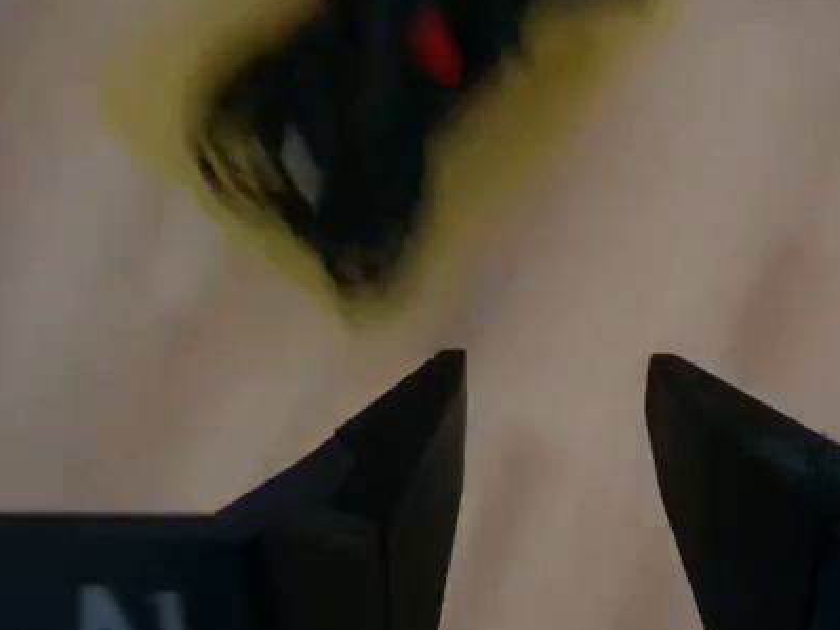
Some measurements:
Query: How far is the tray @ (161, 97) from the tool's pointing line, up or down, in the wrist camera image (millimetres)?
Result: up: 28
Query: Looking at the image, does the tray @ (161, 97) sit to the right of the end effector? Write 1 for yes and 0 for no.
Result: 0
